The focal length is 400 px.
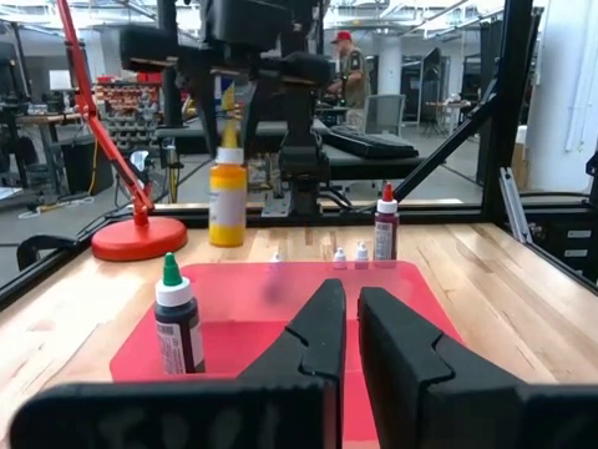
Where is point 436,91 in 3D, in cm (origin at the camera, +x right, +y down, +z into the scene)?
(157.4, -151.4, 453.3)

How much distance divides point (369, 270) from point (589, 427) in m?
0.423

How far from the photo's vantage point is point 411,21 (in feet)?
14.486

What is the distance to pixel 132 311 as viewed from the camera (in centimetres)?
52.7

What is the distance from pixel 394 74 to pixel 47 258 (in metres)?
4.534

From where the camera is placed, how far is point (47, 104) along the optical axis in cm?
392.0

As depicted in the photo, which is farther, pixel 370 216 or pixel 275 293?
pixel 370 216

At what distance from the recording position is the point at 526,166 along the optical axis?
12.071 ft

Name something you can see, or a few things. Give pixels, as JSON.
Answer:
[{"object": "red cap", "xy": [343, 36]}]

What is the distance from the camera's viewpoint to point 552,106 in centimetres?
342.3

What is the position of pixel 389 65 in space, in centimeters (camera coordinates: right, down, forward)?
(103.3, -181.0, 455.7)

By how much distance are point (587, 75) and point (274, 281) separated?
12.768 feet

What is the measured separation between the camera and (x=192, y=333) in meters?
0.353

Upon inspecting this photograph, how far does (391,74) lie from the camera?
457.6 centimetres

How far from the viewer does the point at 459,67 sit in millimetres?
4360

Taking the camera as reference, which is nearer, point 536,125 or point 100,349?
point 100,349

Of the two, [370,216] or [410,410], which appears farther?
[370,216]

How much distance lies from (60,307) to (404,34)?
15.633 ft
